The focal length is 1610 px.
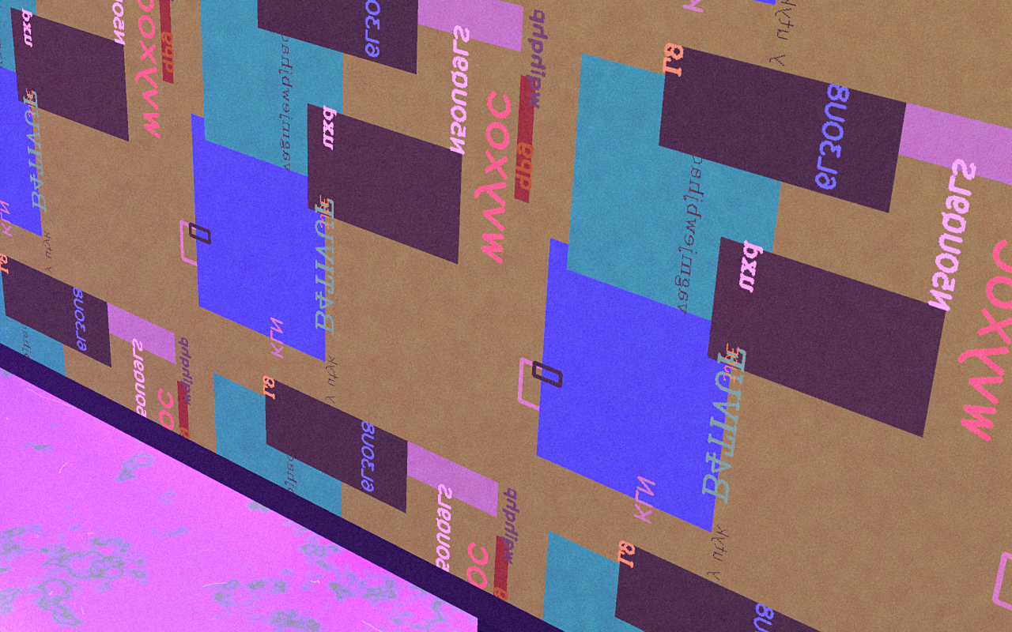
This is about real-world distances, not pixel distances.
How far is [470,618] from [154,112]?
0.313m

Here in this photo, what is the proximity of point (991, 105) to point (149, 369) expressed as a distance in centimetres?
30.5

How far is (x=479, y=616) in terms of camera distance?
0.463 m

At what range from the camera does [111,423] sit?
552 millimetres

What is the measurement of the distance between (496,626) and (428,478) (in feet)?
0.154

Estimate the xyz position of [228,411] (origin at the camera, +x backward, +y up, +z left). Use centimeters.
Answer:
(-50.7, -3.0, 8.7)

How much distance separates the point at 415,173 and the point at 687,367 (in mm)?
91

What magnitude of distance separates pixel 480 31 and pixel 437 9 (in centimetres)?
1.4

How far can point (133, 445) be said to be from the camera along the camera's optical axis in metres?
0.830

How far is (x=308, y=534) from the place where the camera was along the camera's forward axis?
2.508 ft

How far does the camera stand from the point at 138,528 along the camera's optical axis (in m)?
0.762

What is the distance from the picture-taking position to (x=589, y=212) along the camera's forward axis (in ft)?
1.279

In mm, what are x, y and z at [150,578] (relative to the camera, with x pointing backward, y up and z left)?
(-726, -119, 160)

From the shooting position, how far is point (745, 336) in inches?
14.66

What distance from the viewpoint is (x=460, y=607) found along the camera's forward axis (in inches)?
18.40

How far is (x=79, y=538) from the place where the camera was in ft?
2.469

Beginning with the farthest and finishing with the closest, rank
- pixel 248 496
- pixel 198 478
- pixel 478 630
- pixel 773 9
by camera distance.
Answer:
pixel 198 478 → pixel 248 496 → pixel 478 630 → pixel 773 9

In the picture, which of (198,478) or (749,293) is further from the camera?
(198,478)

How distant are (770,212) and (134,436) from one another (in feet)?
0.892

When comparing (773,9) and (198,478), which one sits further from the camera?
(198,478)

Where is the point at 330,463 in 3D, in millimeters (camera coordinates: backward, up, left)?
(-483, -44, 53)

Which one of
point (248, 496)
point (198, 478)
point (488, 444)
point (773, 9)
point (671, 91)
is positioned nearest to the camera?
point (773, 9)

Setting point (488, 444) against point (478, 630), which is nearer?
point (488, 444)
